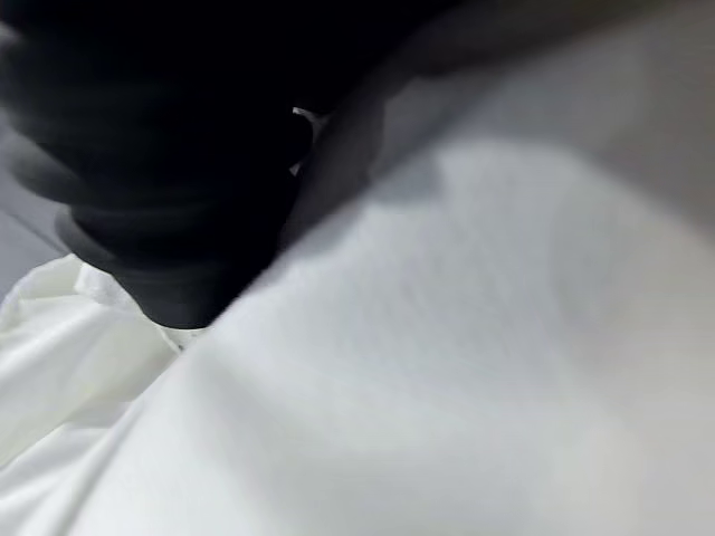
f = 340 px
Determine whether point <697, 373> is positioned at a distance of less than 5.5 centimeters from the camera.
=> No.
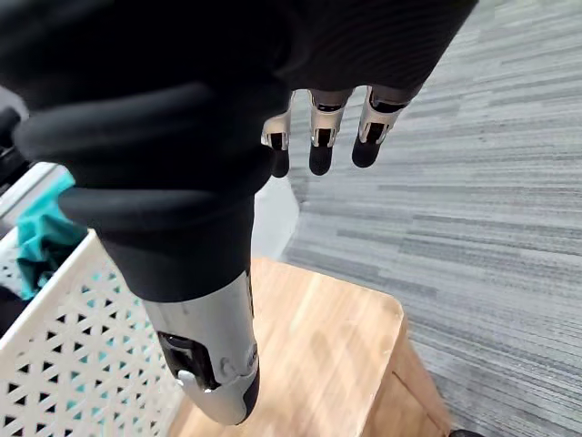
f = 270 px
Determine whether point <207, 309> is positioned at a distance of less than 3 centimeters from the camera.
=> No.
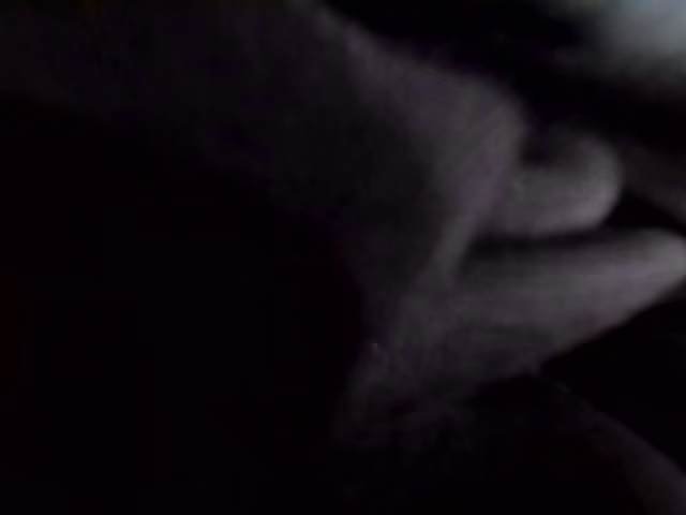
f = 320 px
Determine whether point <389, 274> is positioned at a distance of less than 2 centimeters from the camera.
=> No.
